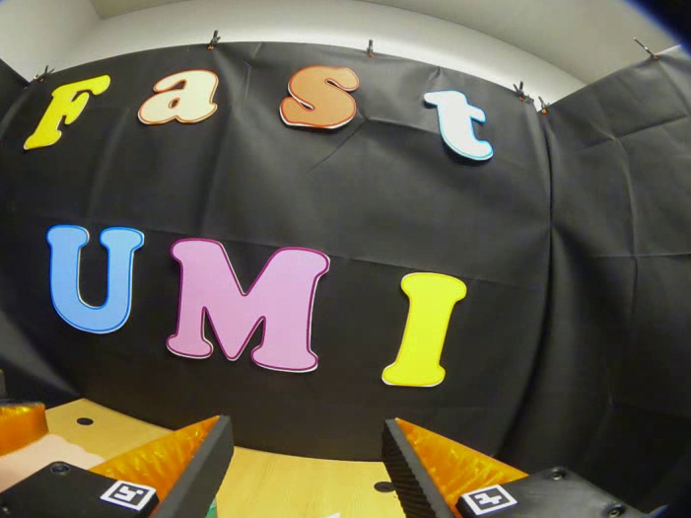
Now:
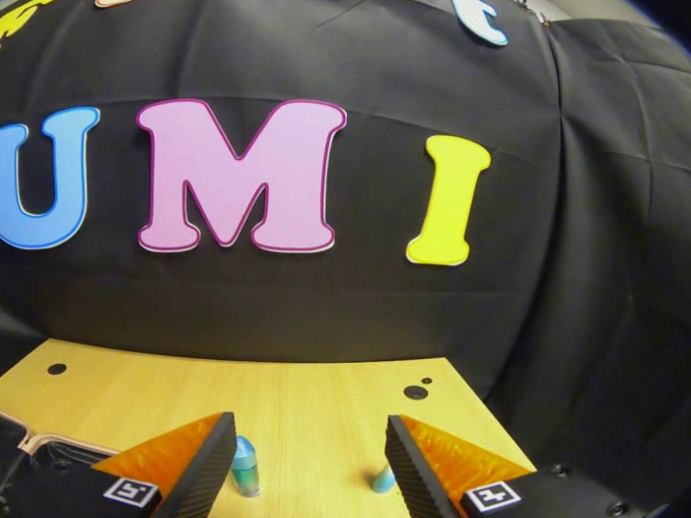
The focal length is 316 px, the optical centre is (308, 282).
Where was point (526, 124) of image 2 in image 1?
[510, 244]
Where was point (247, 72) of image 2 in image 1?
[254, 216]
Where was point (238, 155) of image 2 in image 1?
[243, 292]
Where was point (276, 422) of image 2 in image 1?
[249, 498]
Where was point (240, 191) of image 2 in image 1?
[244, 320]
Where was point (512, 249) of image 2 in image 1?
[491, 367]
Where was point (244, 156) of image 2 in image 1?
[248, 293]
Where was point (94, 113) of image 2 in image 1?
[140, 237]
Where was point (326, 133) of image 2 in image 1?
[312, 278]
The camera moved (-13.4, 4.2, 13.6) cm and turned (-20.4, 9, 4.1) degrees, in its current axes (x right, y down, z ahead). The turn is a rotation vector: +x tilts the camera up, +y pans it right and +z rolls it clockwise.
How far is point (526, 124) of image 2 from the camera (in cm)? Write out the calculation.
Match in image 1: (510, 244)
Lens distortion: too large to triangulate
Depth ~ 53.2 cm
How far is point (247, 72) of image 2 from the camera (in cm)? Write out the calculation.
Match in image 1: (254, 216)
Lens distortion: too large to triangulate
Depth ~ 44.4 cm
